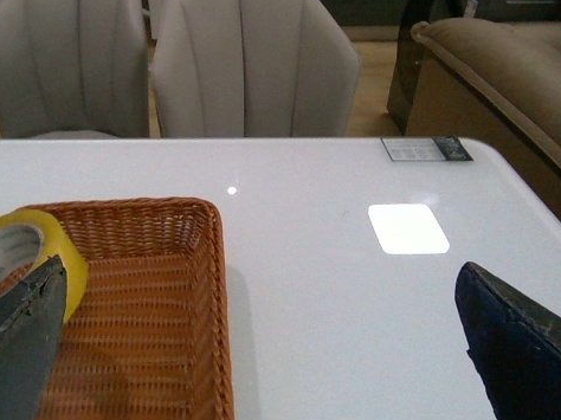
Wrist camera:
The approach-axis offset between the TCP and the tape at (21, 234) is 273 mm.
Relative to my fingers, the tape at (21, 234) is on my left.
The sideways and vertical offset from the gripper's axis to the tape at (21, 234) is 197 mm to the left and 204 mm down.
